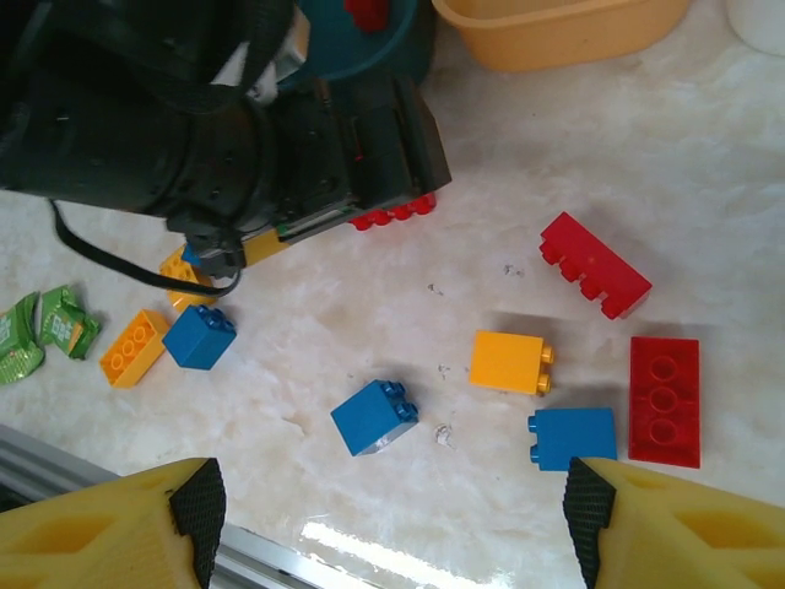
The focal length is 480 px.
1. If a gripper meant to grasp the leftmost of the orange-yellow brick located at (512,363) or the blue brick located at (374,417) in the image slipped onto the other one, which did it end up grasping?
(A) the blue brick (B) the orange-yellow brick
B
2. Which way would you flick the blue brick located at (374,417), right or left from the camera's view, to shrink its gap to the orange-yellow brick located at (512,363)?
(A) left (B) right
B
